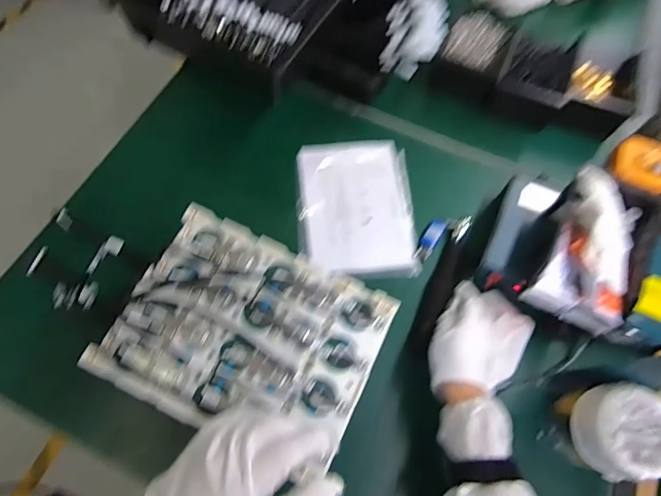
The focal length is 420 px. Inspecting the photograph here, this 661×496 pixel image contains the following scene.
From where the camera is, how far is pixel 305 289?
0.414 meters

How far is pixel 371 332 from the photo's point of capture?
40.2 centimetres

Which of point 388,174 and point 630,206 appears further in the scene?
point 388,174

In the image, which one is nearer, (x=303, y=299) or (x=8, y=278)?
(x=303, y=299)

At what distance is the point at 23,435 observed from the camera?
52.65 inches

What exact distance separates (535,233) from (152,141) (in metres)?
0.592

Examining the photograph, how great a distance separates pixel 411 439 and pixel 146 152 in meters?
0.575

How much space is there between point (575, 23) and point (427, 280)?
0.735 metres

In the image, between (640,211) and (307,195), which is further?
(307,195)

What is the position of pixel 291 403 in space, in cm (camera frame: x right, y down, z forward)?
(-3.5, 14.0, 37.6)

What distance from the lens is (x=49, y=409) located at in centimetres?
67.6

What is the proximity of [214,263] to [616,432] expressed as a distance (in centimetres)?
47.4

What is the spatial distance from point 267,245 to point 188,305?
9.6 cm

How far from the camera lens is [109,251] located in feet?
1.920

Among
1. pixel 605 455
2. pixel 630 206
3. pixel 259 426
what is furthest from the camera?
pixel 630 206

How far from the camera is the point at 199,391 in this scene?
0.374m

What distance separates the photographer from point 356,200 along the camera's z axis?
63.1 centimetres

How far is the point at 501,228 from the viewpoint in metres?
0.554

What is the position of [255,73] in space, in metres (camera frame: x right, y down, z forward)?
(-0.113, -0.263, 0.627)

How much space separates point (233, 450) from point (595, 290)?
39.0 cm

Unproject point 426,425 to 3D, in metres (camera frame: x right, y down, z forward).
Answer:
(0.115, 0.214, 0.502)

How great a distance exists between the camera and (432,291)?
0.561m

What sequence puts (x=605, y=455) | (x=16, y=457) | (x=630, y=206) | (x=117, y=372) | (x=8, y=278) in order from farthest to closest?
(x=16, y=457) → (x=8, y=278) → (x=630, y=206) → (x=605, y=455) → (x=117, y=372)
